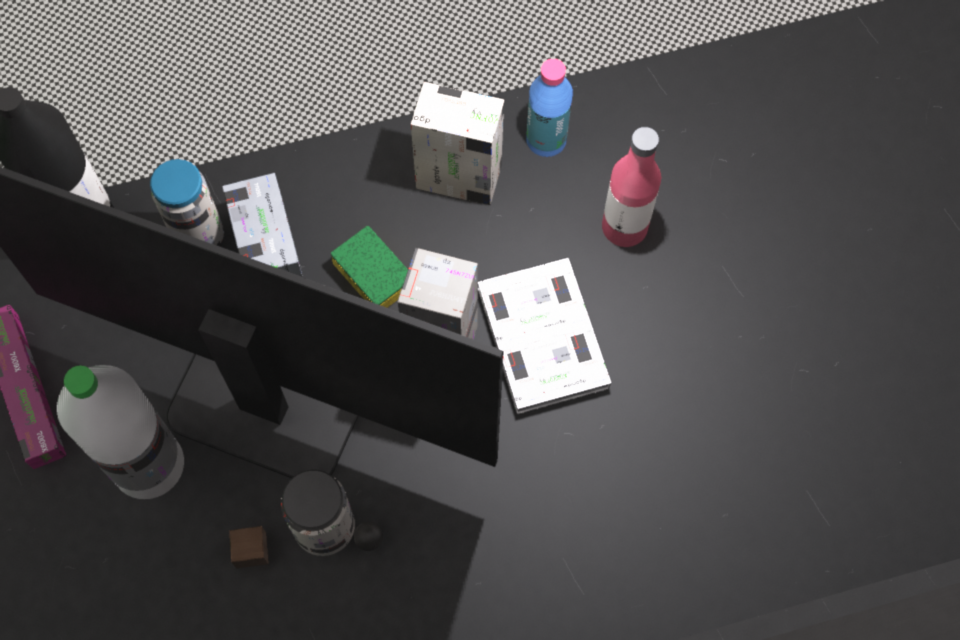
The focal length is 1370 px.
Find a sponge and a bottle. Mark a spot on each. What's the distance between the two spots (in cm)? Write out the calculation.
Sponge: at (370, 267), depth ≈ 172.6 cm
Bottle: at (120, 430), depth ≈ 143.1 cm
Offset across the image ≈ 29.9 cm
Depth offset = 172.6 - 143.1 = 29.5 cm
Straight-line distance = √(offset across the image² + depth offset²) = √(29.9² + 29.5²) = 42.0 cm
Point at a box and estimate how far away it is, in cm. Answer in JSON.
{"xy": [26, 395], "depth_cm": 165.7}
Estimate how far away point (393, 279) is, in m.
1.720
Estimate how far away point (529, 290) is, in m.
1.726
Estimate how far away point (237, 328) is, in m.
1.429
